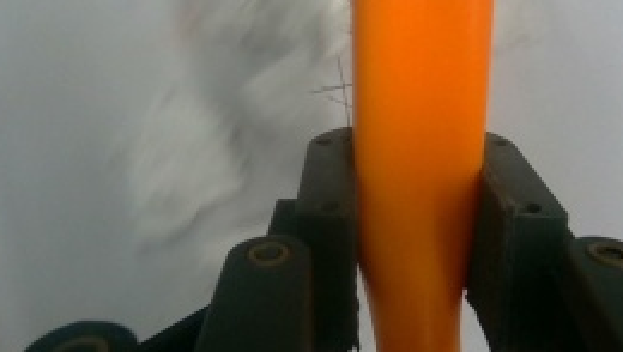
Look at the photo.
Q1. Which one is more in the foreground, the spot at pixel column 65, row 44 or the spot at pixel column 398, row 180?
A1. The spot at pixel column 398, row 180

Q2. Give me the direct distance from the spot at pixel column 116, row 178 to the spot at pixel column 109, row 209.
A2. 0.013 m

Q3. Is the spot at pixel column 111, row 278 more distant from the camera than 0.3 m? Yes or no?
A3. No

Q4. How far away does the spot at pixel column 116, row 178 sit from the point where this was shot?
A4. 0.227 m

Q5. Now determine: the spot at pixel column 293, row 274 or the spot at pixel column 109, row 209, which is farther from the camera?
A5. The spot at pixel column 109, row 209

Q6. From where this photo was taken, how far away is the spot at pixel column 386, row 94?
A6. 0.082 m

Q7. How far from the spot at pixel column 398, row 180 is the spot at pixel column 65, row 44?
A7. 0.199 m

